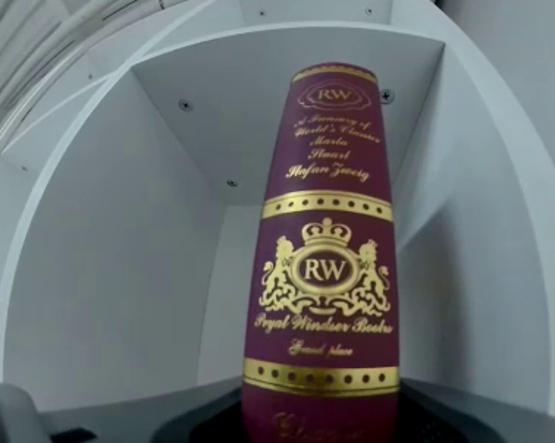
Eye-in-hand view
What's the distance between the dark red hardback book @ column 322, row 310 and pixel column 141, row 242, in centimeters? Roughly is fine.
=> roughly 22 centimeters
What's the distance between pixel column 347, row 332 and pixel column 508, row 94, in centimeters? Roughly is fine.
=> roughly 15 centimeters
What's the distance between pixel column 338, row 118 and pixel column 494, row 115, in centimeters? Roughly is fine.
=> roughly 8 centimeters
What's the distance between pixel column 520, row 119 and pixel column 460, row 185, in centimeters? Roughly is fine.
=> roughly 5 centimeters
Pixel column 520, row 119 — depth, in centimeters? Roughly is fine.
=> The depth is 7 centimeters.
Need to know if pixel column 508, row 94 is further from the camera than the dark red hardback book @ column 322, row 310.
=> yes
